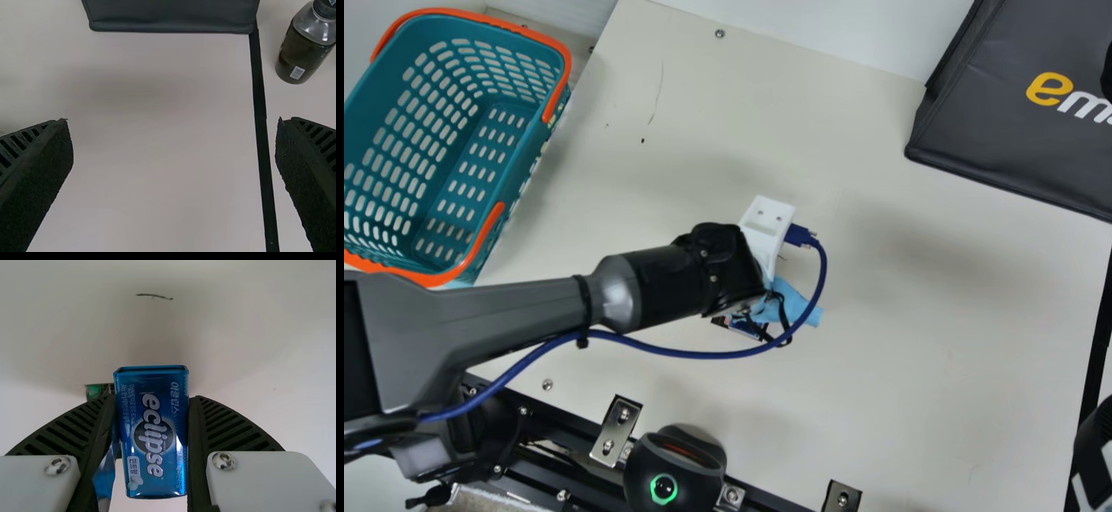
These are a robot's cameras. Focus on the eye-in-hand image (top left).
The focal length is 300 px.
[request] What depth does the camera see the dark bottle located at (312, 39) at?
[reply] 37.6 cm.
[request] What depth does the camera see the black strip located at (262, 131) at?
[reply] 45.5 cm.
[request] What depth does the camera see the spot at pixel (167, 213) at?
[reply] 42.4 cm.
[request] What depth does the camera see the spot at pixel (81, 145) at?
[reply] 47.2 cm.
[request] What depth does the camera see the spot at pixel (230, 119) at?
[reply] 46.7 cm.
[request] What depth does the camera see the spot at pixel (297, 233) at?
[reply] 39.8 cm.
